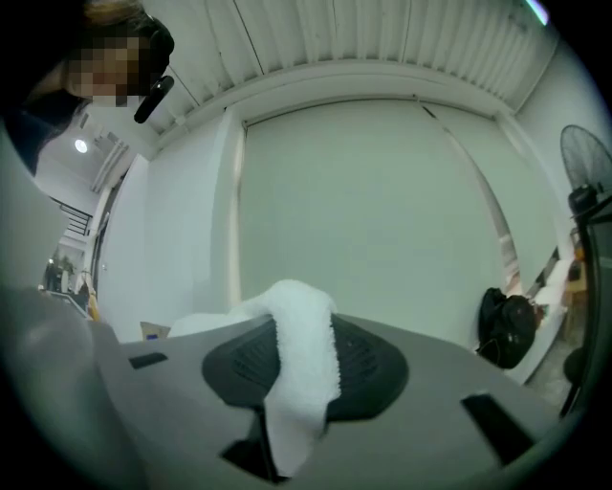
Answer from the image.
how far away is pixel (409, 167) from pixel (383, 286)
I need it in centimeters. Roughly is fine. Tell me briefly. -> Somewhere around 71 centimetres.
Which has the larger depth value, pixel (409, 167) or pixel (199, 308)? Answer in a sentence. -> Pixel (409, 167) is deeper.
Please verify whether the lens is less than 100 centimetres from pixel (383, 286). -> yes
Is pixel (355, 201) less than 140 centimetres away from where the picture was taken? -> yes
Are the camera and pixel (378, 150) separated by more than 50 centimetres? -> yes
closest to cam between pixel (229, 286) and pixel (195, 174)? Answer in a sentence. -> Pixel (229, 286) is closest.
